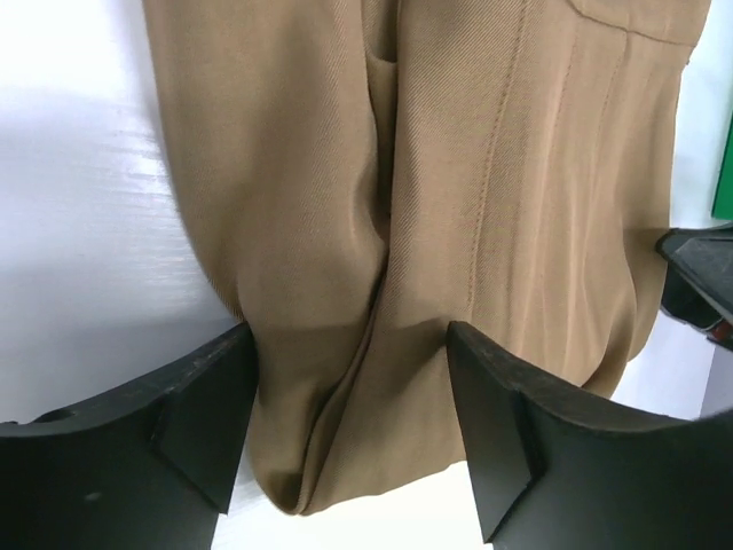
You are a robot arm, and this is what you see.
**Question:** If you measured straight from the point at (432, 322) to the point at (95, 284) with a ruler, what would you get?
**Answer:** Approximately 96 mm.

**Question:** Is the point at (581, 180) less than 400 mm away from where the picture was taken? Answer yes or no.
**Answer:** yes

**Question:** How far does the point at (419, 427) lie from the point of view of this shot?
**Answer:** I'd say 153 mm.

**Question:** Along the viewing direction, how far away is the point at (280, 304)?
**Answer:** I'd say 123 mm.

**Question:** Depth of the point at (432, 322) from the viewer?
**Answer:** About 144 mm from the camera.

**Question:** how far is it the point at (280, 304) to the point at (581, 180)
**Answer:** My estimate is 159 mm.

